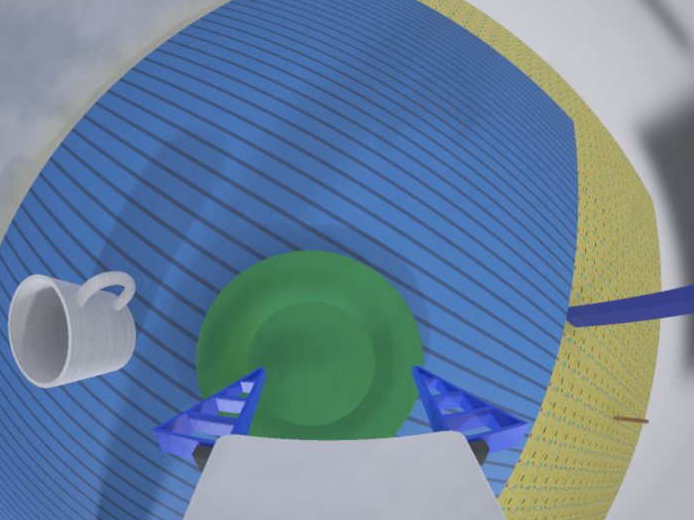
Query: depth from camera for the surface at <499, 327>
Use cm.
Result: 30.6 centimeters
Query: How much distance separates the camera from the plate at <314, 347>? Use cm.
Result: 24.7 centimeters
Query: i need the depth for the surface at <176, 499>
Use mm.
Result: 177 millimeters
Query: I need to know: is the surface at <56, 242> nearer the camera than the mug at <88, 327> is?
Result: No
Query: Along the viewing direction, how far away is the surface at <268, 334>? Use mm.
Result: 239 millimeters
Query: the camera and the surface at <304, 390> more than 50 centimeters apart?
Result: No
